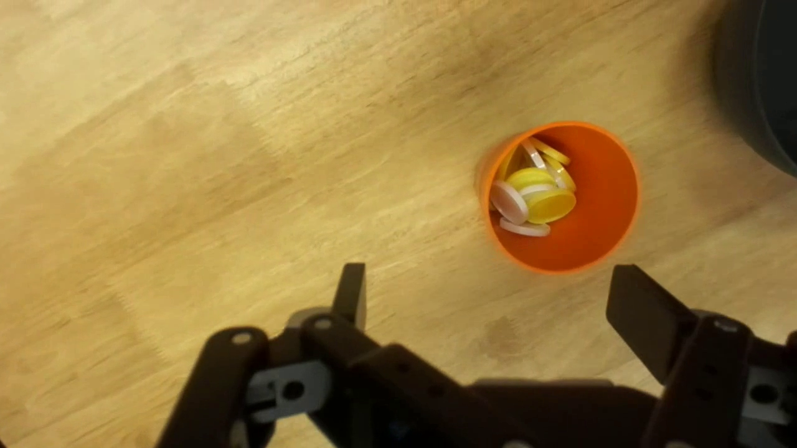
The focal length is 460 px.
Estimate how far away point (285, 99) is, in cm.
29.8
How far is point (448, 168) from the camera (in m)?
0.310
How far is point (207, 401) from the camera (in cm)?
8.8
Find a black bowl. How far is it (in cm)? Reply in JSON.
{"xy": [756, 33], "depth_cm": 22.7}
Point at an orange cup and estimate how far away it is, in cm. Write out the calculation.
Position in the image: (590, 231)
Edge pixels: (488, 223), (636, 171)
Size in pixels = √((636 − 488)² + (223 − 171)²) = 157 px
True size ≈ 8.4 cm
Distance = focal length × true size / size in pixels = 460 × 8.4 / 157 = 24.6 cm
